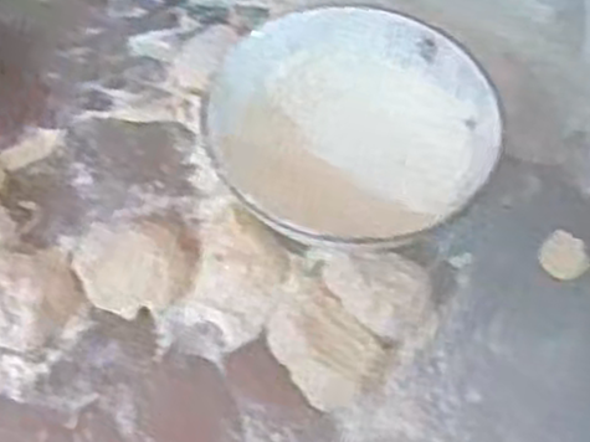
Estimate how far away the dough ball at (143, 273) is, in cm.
57.2
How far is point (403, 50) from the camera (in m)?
0.58
